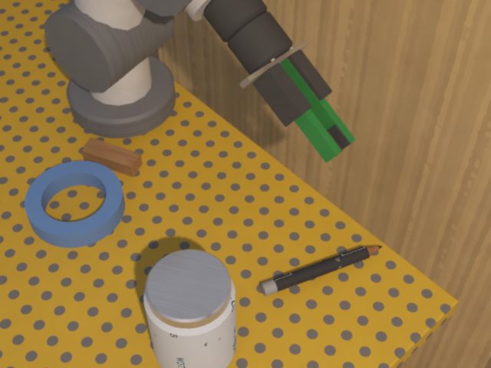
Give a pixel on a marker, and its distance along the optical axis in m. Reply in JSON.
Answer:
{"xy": [317, 270], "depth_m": 0.795}

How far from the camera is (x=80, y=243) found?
32.62 inches

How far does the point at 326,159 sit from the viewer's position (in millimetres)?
766

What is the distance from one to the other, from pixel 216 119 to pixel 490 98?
1.147ft

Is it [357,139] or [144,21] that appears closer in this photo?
[144,21]

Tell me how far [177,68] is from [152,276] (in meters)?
0.86

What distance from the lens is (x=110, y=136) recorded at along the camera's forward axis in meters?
0.94

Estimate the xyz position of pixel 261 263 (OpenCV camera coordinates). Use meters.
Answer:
(0.019, 0.090, 0.818)

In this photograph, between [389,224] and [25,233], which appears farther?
[389,224]

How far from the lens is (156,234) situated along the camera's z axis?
84.4 centimetres

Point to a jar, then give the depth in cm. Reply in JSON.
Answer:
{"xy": [191, 310], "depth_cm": 64.2}

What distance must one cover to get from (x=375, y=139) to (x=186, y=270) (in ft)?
1.71

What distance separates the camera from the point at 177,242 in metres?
0.84

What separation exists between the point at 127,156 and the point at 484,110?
0.45 m

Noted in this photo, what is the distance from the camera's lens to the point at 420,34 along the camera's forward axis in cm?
91.7

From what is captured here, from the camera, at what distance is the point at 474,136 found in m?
0.94

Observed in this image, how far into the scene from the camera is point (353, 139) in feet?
2.55

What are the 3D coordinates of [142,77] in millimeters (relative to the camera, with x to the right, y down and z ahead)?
(-132, -136, 924)

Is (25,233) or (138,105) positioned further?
(138,105)
